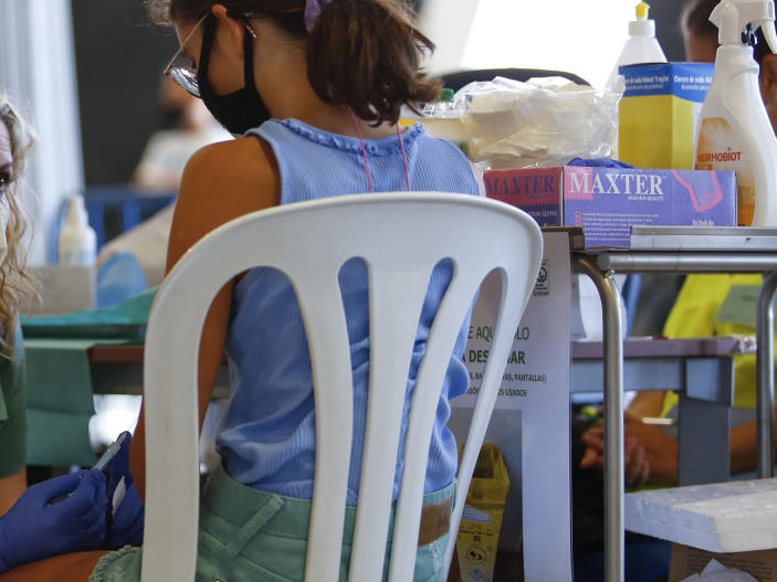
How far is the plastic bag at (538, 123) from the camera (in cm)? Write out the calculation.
Edges: (458, 115), (618, 115)
Physical size ≈ 17.9 cm
Apparent size = 618 − 458 = 160 px
Focal length ≈ 3530 px
Depth = focal length × physical size / apparent size = 3530 × 17.9 / 160 = 394.9 cm
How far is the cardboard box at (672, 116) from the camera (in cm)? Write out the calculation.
Edges: (666, 62), (666, 169)
Physical size ≈ 12.1 cm
Apparent size = 169 − 62 = 107 px
Depth = focal length × physical size / apparent size = 3530 × 12.1 / 107 = 399.2 cm
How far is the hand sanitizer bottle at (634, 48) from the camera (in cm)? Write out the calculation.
Edges: (639, 2), (663, 63)
Physical size ≈ 7.6 cm
Apparent size = √((663 − 639)² + (63 − 2)²) = 66 px
Depth = focal length × physical size / apparent size = 3530 × 7.6 / 66 = 406.5 cm
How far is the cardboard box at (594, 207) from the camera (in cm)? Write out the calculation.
Edges: (485, 194), (735, 194)
Physical size ≈ 27.3 cm
Apparent size = 735 − 485 = 250 px
Depth = focal length × physical size / apparent size = 3530 × 27.3 / 250 = 385.5 cm
